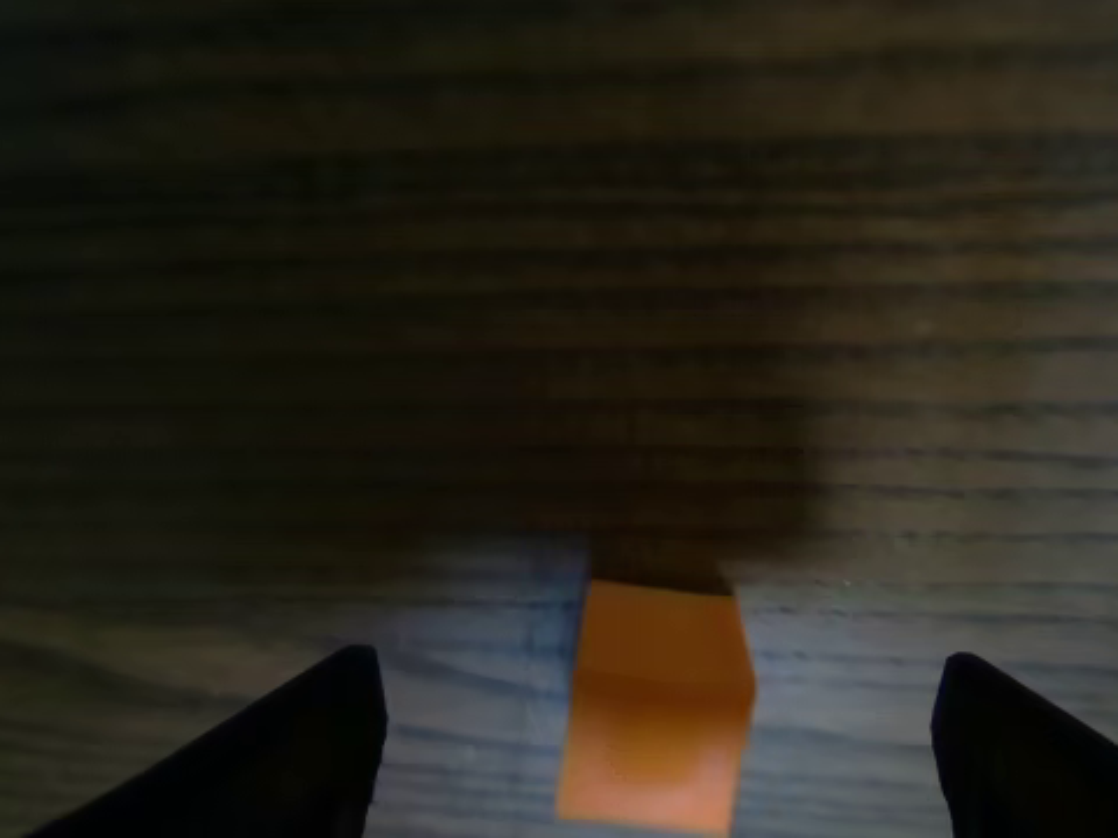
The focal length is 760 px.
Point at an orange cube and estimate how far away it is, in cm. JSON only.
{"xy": [660, 708], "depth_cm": 10.4}
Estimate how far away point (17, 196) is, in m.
0.112
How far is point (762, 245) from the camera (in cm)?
11.5
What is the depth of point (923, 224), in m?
0.115
